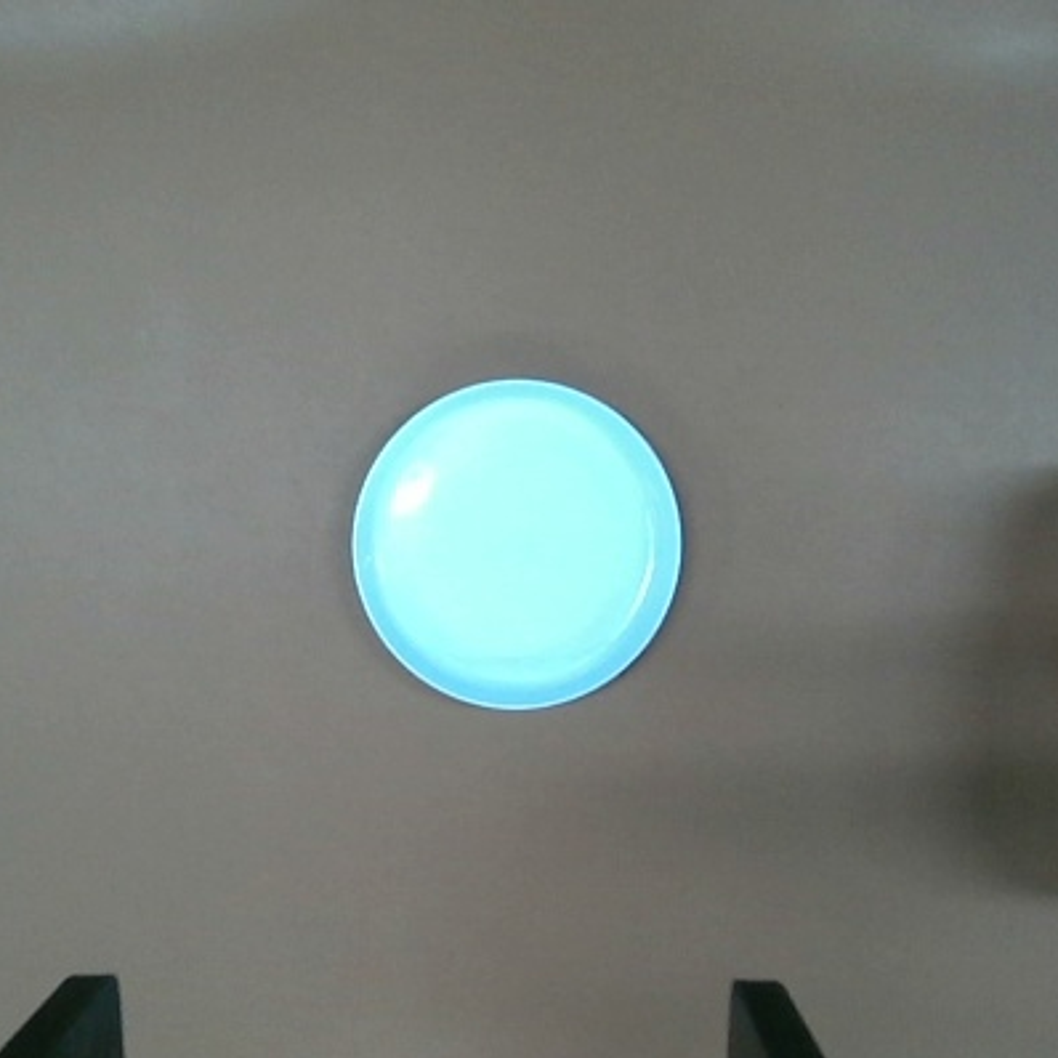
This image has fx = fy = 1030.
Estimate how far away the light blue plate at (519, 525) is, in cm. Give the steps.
True span: about 18.5 cm
Edges: (517, 381), (517, 708)
Span in the image = 708 - 381 = 327 px
Distance = focal length * true span / span in the image = 1030 * 18.5 / 327 = 58.3 cm
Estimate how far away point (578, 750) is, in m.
0.61
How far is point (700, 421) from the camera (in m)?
0.59
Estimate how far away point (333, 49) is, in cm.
57.4
